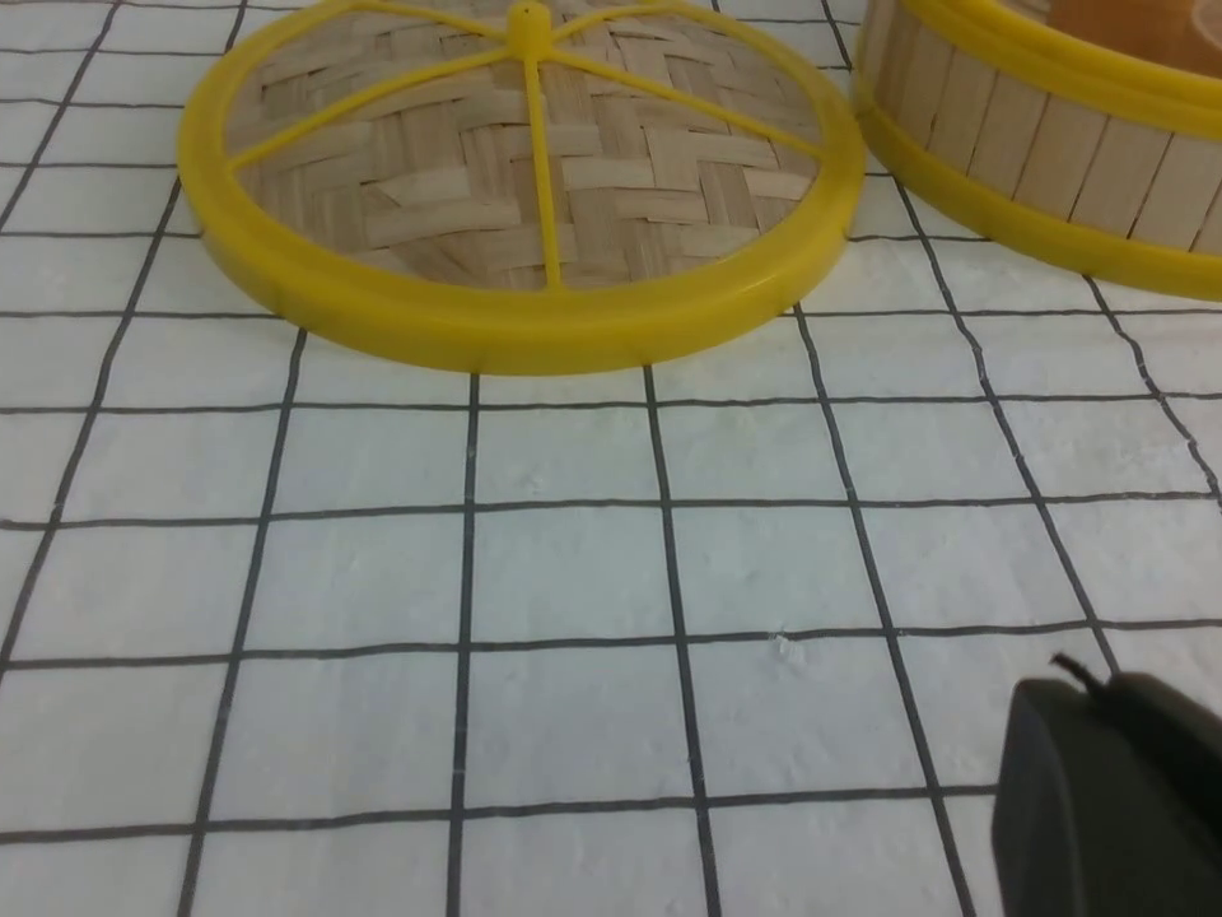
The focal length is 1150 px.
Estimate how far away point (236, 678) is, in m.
0.243
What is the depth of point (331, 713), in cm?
23.8
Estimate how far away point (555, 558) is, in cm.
27.1
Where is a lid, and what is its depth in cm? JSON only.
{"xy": [518, 191], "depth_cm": 32.8}
